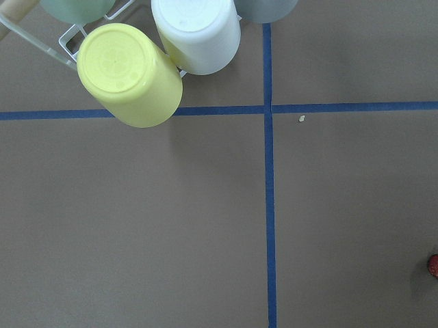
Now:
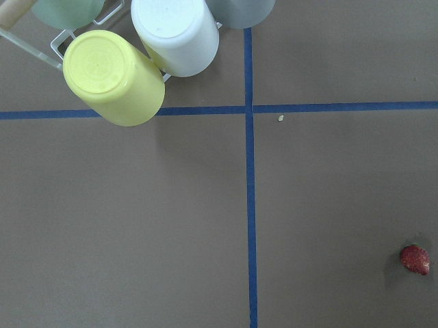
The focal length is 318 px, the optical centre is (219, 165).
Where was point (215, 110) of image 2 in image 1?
[232, 110]
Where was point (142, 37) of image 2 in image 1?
[162, 32]
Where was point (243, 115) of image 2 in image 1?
[262, 115]
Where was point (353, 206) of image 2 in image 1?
[378, 212]
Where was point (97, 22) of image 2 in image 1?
[108, 17]
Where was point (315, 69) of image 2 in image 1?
[339, 67]
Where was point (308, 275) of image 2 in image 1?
[331, 284]
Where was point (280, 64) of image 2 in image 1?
[301, 61]
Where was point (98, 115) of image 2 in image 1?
[110, 116]
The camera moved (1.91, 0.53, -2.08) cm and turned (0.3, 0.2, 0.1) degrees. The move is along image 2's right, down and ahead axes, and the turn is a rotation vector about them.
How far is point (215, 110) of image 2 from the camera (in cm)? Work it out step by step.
Same point in image 1: (232, 110)
Lens distortion: small
With the camera's turn undone = (232, 110) rotated by (-0.3, -0.2, -0.1) degrees = (231, 112)
Shift in x = 231 - 215 = 16 px
Pixels from centre = 231 - 219 = 12 px
Depth = (focal length * move right - pixels from centre * move ahead) / shift = (318 * 1.91 - 12 * (-2.08)) / 16 = (607.38 - (-24.96)) / 16 = 632.34 / 16 = 39.5 cm
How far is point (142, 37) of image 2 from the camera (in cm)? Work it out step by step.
Same point in image 1: (162, 32)
Lens distortion: small
With the camera's turn undone = (162, 32) rotated by (-0.3, -0.2, -0.1) degrees = (161, 34)
Shift in x = 161 - 142 = 19 px
Pixels from centre = 161 - 219 = -58 px
Depth = (focal length * move right - pixels from centre * move ahead) / shift = (318 * 1.91 - (-58) * (-2.08)) / 19 = (607.38 - 120.64) / 19 = 486.74 / 19 = 25.6 cm
